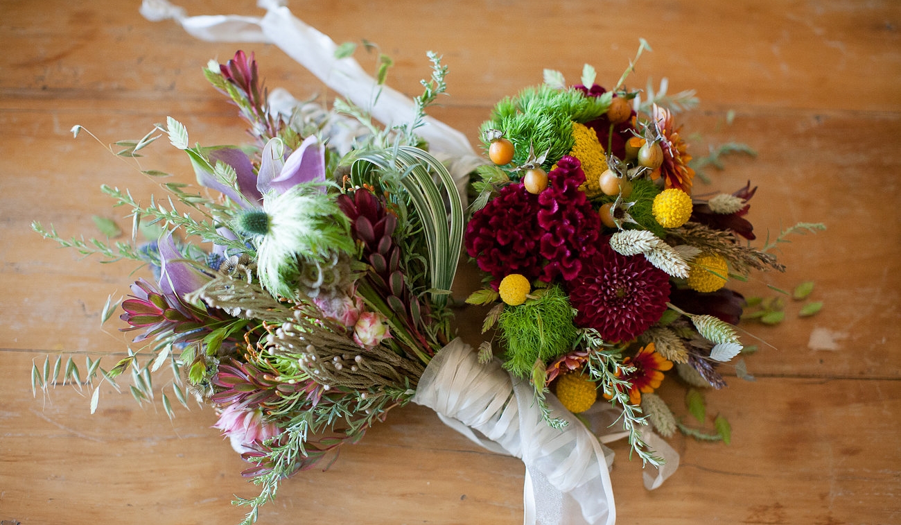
Query: Tell me how wide the floral bundle at [606, 250] is. No need to be exact.
Result: Maybe 215 mm.
Query: Tell me how wide the dark red dahlia is. No need to be exact.
Result: Maybe 72 mm.
Query: Tell me how wide the burgundy celosia flower at [536, 229] is. No need to be exact.
Result: Maybe 90 mm.
Query: So how long's the orange gaillardia flower at [672, 152]? No need to be exact.
Result: Looks like 72 mm.
Query: What's the length of the vector from the burgundy celosia flower at [536, 229] to the orange gaillardia flower at [672, 152]? No need to be exact.
Result: Roughly 122 mm in a straight line.
Query: In the real world, how long is the small green sprig at [618, 392]? No need to be exact.
Result: That's around 111 mm.
Query: At what distance from the camera does the dark red dahlia appear? No need to be exact.
Result: Depth: 460 mm.
